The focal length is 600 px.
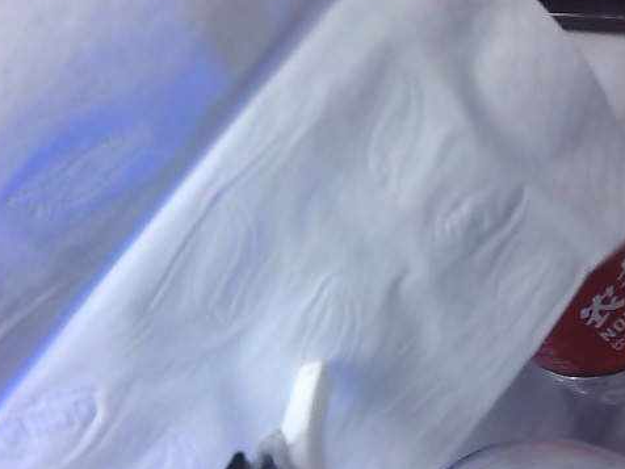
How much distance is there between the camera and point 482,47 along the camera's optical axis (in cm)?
12.8

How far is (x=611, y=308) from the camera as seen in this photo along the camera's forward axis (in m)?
0.179

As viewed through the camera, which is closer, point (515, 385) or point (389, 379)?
point (389, 379)

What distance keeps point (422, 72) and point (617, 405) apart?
17.4 centimetres

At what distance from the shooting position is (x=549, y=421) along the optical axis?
0.249m

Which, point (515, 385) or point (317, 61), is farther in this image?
point (515, 385)

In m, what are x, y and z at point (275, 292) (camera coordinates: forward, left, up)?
(0.130, 0.008, -0.013)

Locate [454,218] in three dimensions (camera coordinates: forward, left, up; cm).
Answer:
(13.0, -3.1, 0.3)

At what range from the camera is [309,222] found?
129mm

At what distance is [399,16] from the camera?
0.125m

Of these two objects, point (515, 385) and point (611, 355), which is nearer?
point (611, 355)

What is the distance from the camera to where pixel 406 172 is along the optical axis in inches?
5.08

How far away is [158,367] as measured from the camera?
0.130 m

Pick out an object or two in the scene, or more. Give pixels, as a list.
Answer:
- tissue (275, 204)
- pump nozzle (307, 405)

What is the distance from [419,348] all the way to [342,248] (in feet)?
0.094

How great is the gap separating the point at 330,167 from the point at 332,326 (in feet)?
0.113

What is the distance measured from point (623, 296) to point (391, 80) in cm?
10.3

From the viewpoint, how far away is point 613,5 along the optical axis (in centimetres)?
30.1
